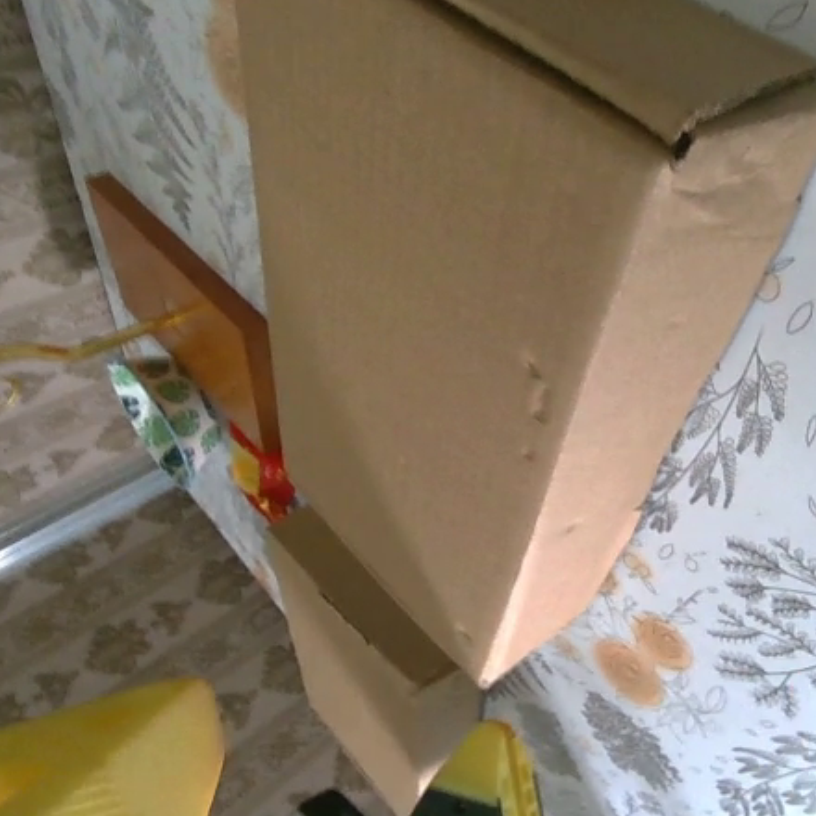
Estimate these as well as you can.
forward fingertip travel left to the brown cardboard box at pixel 525,191 = 9.9 centimetres.
forward fingertip travel left to the wooden board at pixel 221,340 = 38.9 centimetres.
the wooden board at pixel 221,340 left/right of gripper = Left.
